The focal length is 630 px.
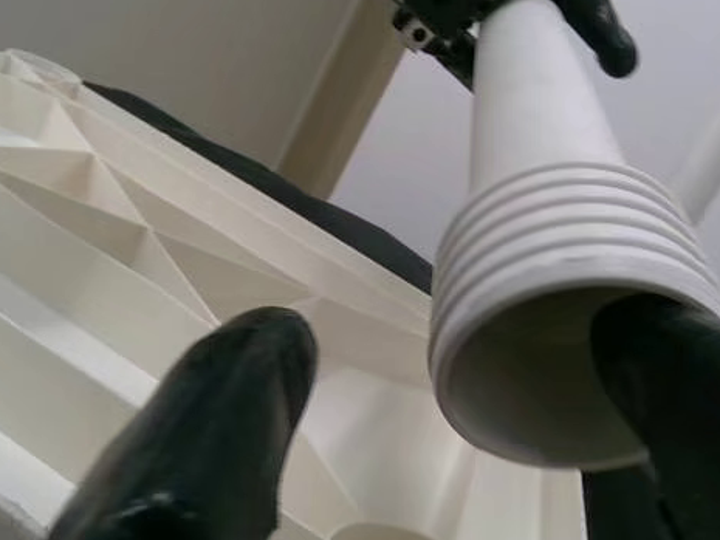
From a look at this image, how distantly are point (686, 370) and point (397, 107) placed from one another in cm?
73.9

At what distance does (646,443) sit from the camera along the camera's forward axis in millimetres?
79

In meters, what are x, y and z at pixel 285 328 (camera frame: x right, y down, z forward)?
(-0.011, 0.009, 0.093)

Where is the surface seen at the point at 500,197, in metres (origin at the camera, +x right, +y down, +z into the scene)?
(0.022, -0.012, 0.098)

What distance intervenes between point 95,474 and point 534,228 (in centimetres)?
6.3

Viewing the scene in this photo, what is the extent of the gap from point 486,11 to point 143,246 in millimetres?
178

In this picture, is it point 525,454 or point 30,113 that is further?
point 30,113

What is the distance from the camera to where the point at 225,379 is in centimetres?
7.4

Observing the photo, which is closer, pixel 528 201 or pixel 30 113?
pixel 528 201

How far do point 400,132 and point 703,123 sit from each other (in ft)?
1.14

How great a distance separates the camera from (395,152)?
77.6 centimetres

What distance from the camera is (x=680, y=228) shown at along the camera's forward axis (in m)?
0.09

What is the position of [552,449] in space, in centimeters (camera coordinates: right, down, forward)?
(3.1, 2.9, 10.0)

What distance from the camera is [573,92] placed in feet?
0.52

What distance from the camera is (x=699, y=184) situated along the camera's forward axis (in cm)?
64.9

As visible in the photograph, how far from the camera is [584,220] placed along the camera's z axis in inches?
3.41

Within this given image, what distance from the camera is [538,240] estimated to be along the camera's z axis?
86 millimetres

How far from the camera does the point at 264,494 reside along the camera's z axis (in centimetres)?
7.7

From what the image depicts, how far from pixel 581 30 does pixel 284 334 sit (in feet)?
0.67

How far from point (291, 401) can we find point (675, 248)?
0.06 metres
